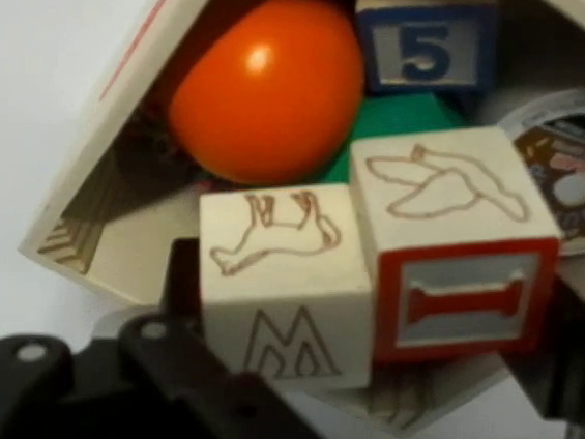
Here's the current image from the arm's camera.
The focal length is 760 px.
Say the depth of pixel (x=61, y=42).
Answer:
approx. 8.5 inches
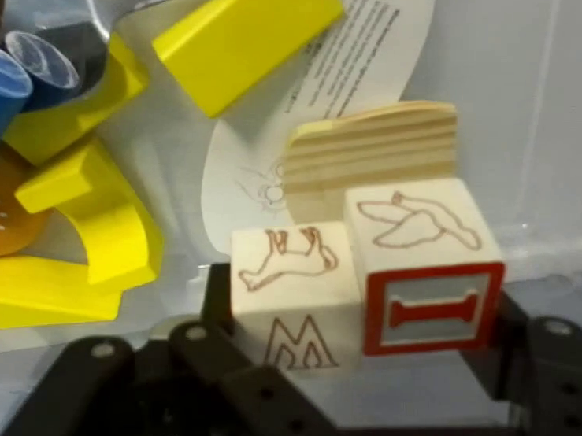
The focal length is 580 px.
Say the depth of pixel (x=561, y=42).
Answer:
approx. 9.3 inches
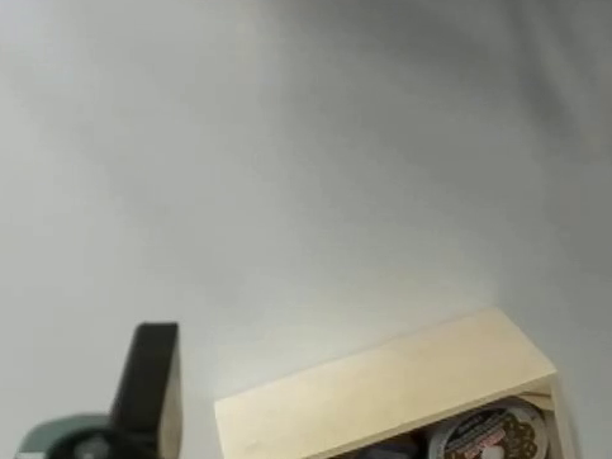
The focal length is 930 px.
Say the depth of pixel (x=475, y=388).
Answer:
approx. 14.2 inches
